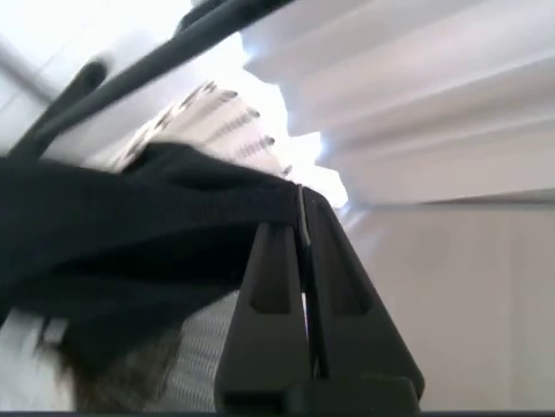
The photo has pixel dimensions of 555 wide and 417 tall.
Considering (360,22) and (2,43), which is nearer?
(2,43)

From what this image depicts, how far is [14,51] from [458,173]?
1.055m

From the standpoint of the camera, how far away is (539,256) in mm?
936

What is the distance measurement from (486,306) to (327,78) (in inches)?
26.98

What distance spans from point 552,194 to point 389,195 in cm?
42.0

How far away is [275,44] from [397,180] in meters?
0.537

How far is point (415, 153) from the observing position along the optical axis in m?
1.033

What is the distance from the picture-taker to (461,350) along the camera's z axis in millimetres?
888

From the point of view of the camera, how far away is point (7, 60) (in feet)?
1.911

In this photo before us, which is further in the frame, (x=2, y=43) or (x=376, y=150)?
(x=376, y=150)

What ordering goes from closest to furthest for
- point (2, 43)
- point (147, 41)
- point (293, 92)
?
1. point (2, 43)
2. point (147, 41)
3. point (293, 92)

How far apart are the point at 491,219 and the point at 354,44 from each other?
616mm

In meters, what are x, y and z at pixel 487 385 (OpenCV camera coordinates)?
(0.464, 0.390, 0.828)

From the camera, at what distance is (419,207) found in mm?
1171

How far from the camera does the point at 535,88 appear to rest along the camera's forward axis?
2.573ft

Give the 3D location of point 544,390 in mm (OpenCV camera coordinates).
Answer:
(555, 380, 783)

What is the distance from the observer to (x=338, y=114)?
3.320 ft

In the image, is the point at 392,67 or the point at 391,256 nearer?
the point at 392,67

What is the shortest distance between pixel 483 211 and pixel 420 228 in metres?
0.176

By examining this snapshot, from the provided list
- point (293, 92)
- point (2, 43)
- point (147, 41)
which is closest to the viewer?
point (2, 43)

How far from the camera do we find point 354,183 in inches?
47.98

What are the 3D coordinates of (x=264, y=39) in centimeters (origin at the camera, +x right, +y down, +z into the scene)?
(-3.3, -41.1, 90.0)

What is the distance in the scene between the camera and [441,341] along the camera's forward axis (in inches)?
36.23
